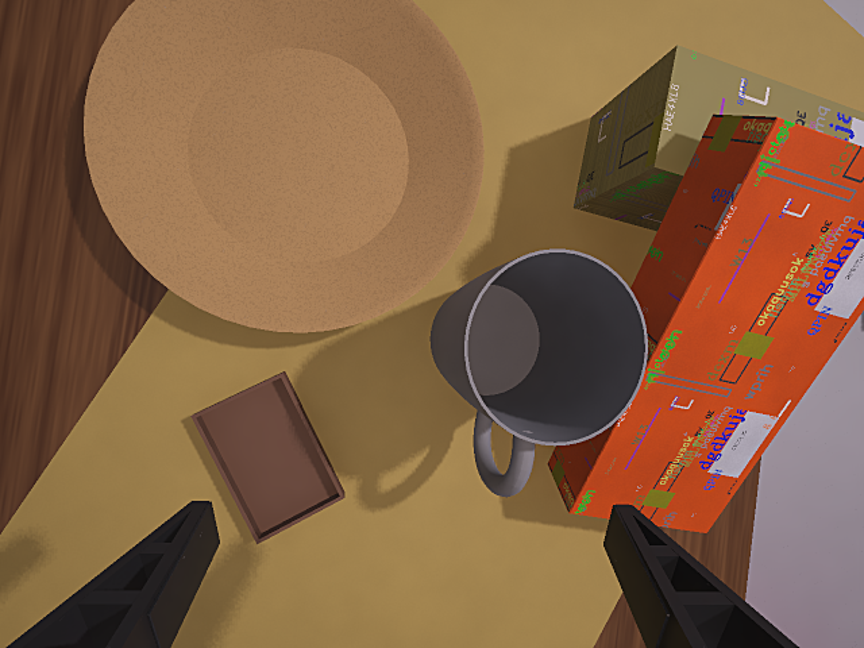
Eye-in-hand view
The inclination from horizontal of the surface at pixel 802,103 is 0°.
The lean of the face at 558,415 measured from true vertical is 2°.
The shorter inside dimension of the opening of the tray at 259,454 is 4.8 centimetres.
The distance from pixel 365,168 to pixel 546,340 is 15.0 centimetres.
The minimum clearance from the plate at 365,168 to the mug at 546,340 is 1.4 centimetres.
